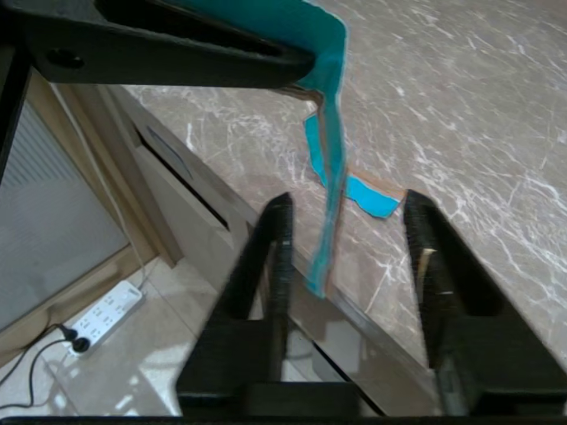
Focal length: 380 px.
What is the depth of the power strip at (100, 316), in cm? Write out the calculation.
Real size ≈ 9.5 cm
Opposite edges: (91, 307), (113, 330)
Size in pixels = √((113 − 91)² + (330 − 307)²) = 32 px
Depth = focal length × real size / size in pixels = 380 × 9.5 / 32 = 112.8 cm
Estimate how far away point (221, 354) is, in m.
0.072
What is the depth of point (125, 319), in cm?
109.9
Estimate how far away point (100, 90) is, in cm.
66.2
